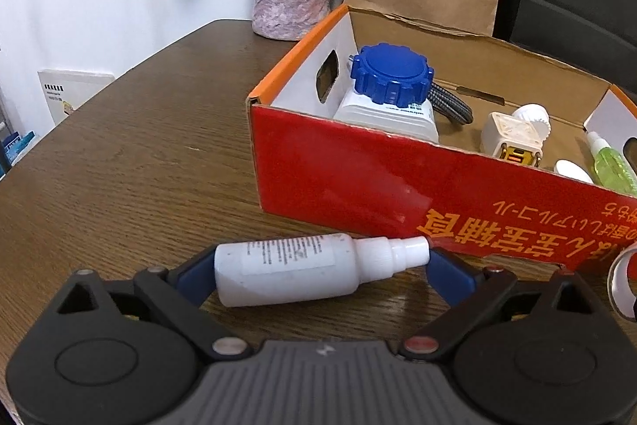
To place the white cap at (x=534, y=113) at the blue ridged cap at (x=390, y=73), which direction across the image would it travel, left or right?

left

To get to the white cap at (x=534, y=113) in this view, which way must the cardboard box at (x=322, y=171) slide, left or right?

right

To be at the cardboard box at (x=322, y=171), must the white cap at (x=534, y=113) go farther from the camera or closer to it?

closer

